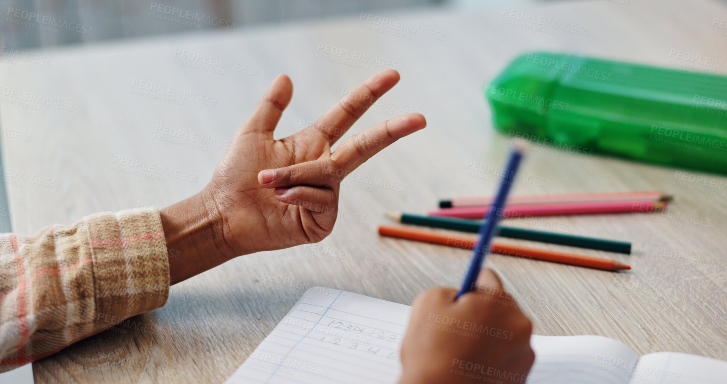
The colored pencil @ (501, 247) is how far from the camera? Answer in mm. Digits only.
545
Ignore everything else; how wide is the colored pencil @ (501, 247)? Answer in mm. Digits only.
7
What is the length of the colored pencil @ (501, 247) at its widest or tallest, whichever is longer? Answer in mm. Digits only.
167
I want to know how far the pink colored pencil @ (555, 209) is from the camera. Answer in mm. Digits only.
586
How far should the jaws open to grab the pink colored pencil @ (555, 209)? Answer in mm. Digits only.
6
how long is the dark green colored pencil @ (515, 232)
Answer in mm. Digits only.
166
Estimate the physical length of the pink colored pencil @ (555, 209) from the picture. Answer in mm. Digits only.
168
